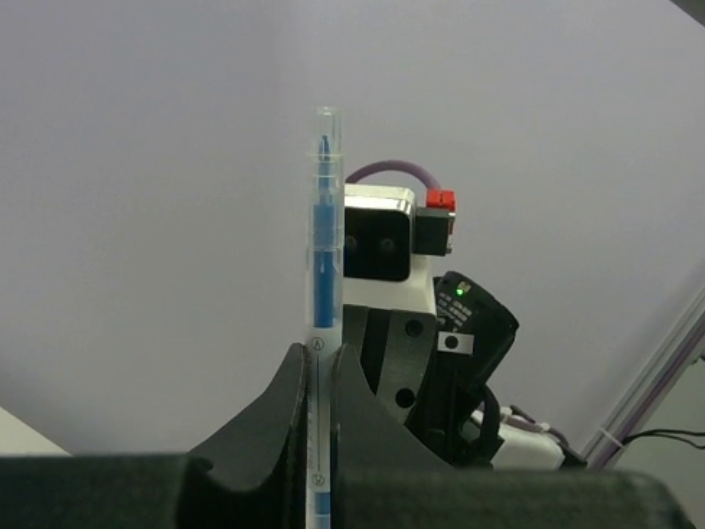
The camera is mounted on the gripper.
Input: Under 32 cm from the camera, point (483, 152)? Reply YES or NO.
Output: NO
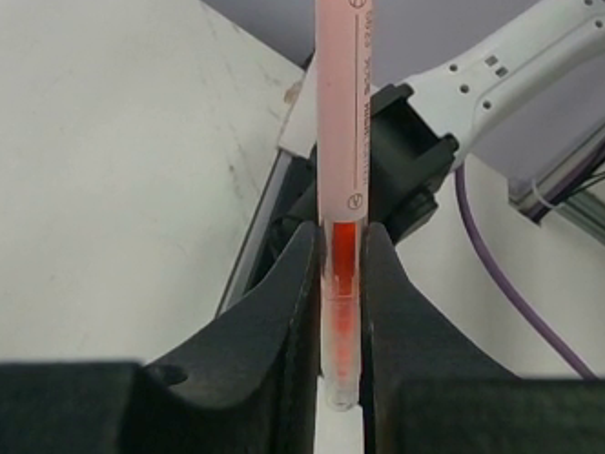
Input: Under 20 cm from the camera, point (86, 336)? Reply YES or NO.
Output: NO
